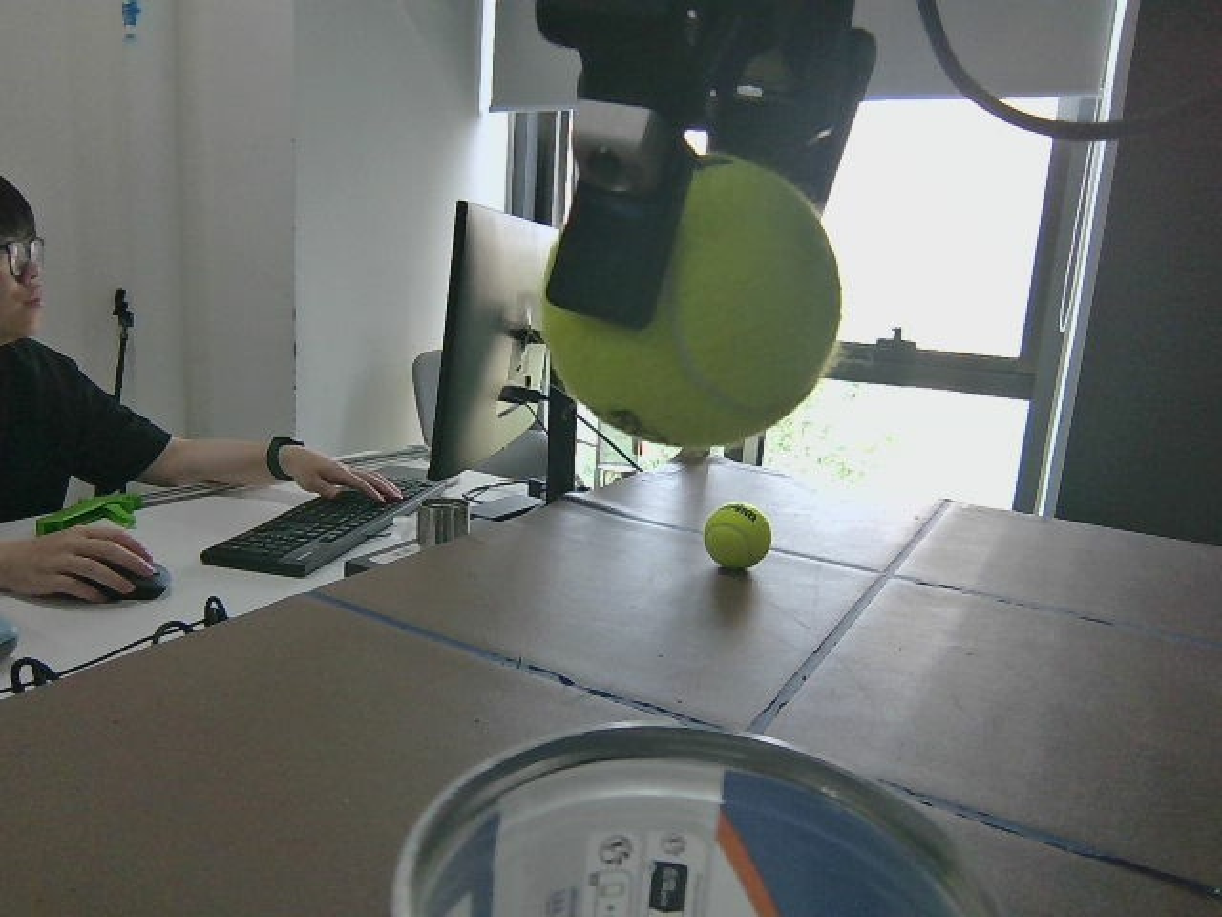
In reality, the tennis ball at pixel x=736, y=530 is 2.6in wide.
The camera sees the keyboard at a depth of 46.9in.
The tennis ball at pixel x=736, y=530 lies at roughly 34.0in from the camera.
